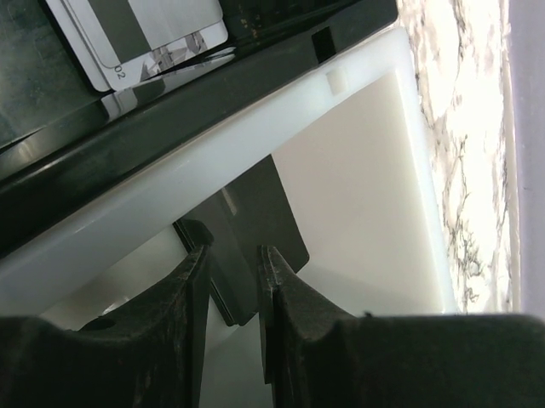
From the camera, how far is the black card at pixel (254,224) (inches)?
6.8

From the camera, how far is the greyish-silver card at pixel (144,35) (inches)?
4.9

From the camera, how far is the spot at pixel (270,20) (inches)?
5.3

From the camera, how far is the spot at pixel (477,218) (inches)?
14.0

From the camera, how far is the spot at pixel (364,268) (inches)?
6.7

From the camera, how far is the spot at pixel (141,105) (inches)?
2.6

